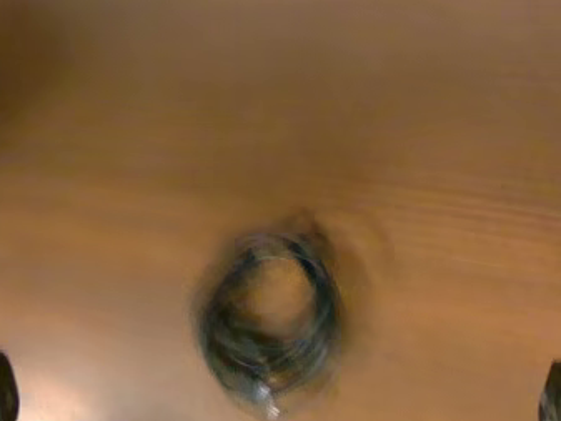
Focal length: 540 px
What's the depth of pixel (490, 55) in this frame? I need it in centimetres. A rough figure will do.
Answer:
Maybe 49 centimetres.
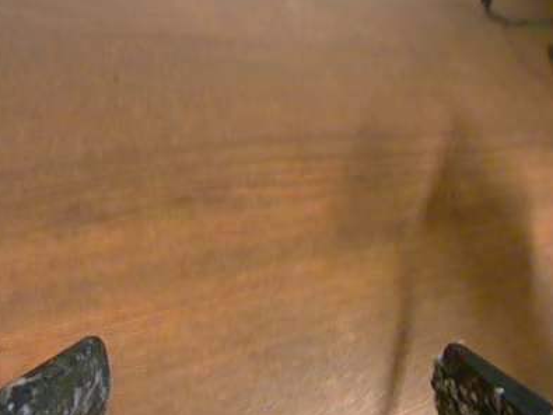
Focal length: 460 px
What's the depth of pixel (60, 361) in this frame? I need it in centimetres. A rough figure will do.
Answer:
Maybe 8 centimetres.
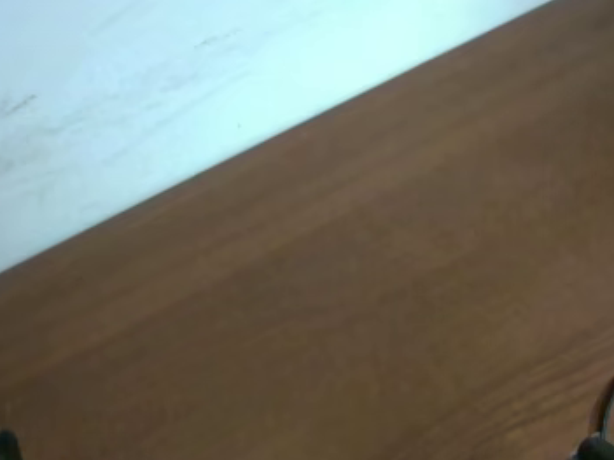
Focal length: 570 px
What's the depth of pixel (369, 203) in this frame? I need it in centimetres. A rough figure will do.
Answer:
Maybe 61 centimetres.
